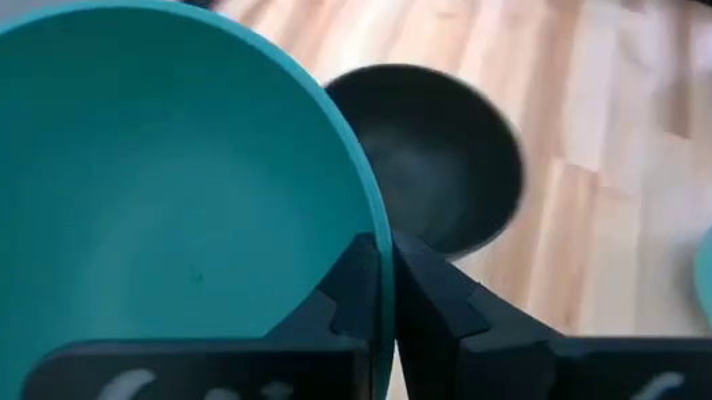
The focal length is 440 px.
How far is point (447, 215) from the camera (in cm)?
31.6
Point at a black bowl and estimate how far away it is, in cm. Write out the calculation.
Position in the image: (434, 134)
Opposite edges: (398, 65), (483, 243)
Apparent size = sqrt((483 - 398)^2 + (243 - 65)^2) = 197 px
True size: about 13.8 cm
Distance = focal length * true size / apparent size = 440 * 13.8 / 197 = 30.8 cm
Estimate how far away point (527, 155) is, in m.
0.404
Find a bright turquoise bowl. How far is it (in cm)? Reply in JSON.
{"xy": [140, 197], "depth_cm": 15.0}
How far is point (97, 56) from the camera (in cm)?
12.3
